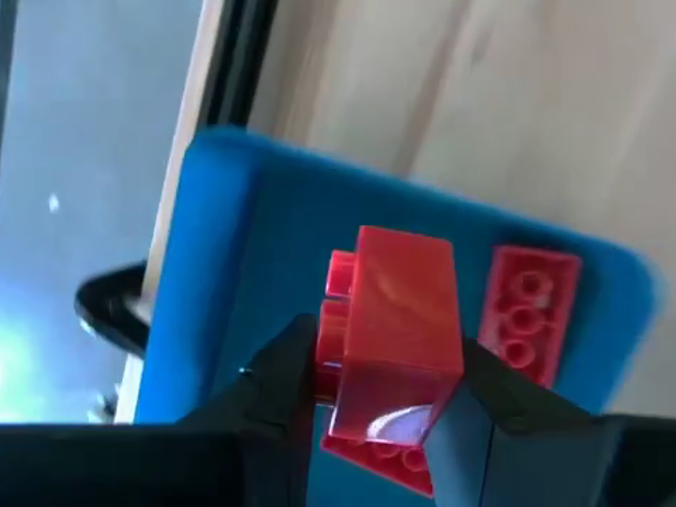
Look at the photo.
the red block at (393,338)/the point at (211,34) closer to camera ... red block at (393,338)
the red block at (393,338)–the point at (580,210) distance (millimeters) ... 173
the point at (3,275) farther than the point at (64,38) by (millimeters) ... 221
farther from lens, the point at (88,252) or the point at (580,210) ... point at (88,252)
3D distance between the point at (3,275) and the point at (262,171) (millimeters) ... 1721
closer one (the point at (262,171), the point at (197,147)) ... point at (197,147)
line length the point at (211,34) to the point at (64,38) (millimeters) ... 1414
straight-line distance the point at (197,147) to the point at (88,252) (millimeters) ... 1433
